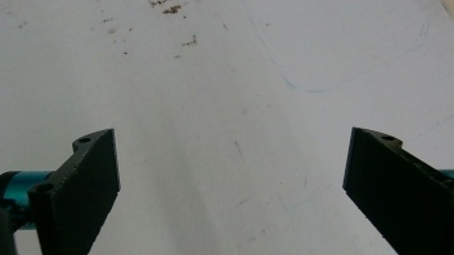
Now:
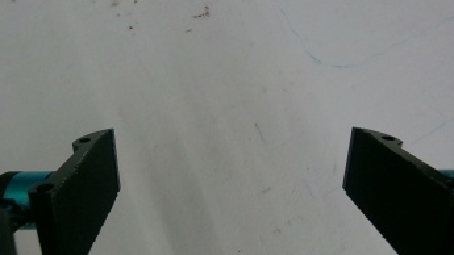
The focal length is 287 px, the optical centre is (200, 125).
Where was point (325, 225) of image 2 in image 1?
[296, 234]
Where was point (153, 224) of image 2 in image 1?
[140, 230]
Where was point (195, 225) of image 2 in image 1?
[178, 232]
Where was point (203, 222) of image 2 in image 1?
[186, 230]
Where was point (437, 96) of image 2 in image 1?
[398, 119]
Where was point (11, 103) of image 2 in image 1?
[15, 119]
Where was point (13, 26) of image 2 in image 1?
[19, 50]
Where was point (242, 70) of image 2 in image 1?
[225, 93]
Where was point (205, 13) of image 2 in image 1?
[193, 41]
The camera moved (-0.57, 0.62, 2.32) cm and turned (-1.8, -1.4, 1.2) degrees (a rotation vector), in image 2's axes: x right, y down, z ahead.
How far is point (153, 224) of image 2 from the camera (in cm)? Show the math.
Match in image 1: (140, 230)
Lens distortion: small
Without the rotation = (140, 230) rotated by (1.8, 1.4, -1.2) degrees = (150, 221)
Shift in x = 150 - 153 = -3 px, too small to triangulate
Depth ~ 17.9 cm
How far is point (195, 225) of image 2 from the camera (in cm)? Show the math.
Match in image 1: (178, 232)
Lens distortion: small
Without the rotation = (178, 232) rotated by (1.8, 1.4, -1.2) degrees = (187, 222)
Shift in x = 187 - 195 = -8 px, too small to triangulate
Depth ~ 18.2 cm
